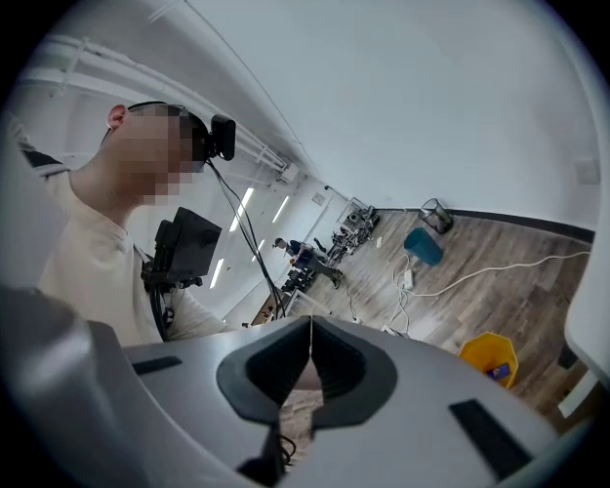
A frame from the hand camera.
depth from camera for the spot at pixel (x=366, y=309)

about 5.3 feet

depth from camera for the spot at pixel (x=350, y=253)

about 12.4 feet

depth from camera for the spot at pixel (x=369, y=173)

about 6.0 feet

